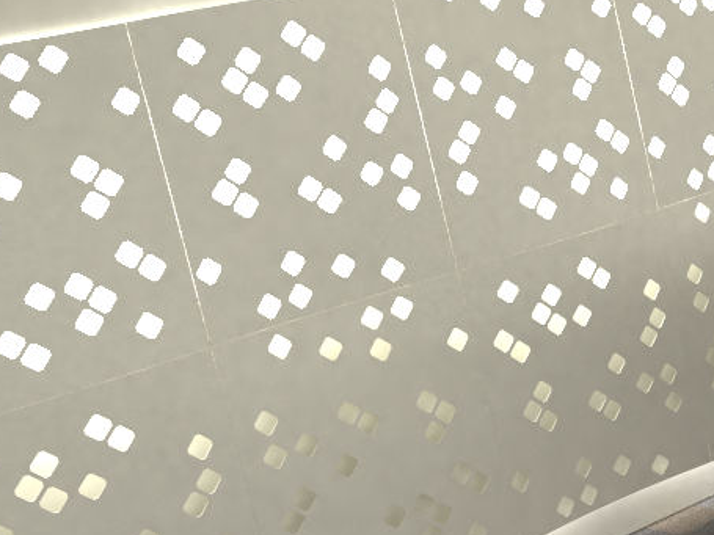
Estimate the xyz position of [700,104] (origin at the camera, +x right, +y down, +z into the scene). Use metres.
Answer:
(0.86, -0.41, 3.43)

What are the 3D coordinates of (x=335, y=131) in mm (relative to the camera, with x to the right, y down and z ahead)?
(-44, -286, 2947)

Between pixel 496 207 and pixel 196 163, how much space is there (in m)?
0.70

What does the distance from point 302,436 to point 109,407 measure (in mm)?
451

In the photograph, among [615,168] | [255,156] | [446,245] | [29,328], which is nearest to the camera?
[29,328]

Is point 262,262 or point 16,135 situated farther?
point 262,262

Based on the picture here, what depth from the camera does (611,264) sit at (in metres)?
3.26

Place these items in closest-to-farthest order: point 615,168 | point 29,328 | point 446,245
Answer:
point 29,328 → point 446,245 → point 615,168

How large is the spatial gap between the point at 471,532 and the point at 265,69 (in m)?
1.13

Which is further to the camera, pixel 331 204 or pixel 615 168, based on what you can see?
pixel 615 168

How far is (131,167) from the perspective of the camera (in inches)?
108

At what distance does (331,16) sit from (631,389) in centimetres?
114

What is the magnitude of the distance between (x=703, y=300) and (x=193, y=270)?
139 cm

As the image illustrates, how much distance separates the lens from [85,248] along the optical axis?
2.70 metres

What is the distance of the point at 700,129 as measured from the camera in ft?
11.2

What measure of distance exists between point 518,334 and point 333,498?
22.6 inches

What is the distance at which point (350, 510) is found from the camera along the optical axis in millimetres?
2938

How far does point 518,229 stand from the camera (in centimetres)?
314

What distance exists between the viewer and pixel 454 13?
310 cm

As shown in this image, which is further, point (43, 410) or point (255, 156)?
point (255, 156)

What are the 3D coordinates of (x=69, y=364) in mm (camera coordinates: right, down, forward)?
(-532, 182, 2664)

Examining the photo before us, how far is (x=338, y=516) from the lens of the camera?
2924mm

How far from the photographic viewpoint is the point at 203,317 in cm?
281
